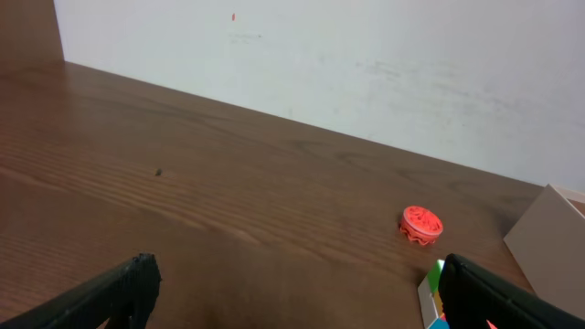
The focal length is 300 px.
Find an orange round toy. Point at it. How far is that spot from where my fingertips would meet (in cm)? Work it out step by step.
Where the fingertips would meet: at (292, 270), depth ≈ 9.5 cm
Orange round toy: at (421, 225), depth ≈ 37.6 cm
Ahead = object depth - fingertip depth = 37.6 - 9.5 = 28.1 cm
Right of the fingertips ≈ 16.2 cm
Down from the fingertips ≈ 4.2 cm
Straight-line distance = √(ahead² + right² + down²) = √(28.1² + 16.2² + 4.2²) = 32.7 cm
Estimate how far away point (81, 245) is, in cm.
27.5
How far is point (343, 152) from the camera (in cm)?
54.7
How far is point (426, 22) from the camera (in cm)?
49.2
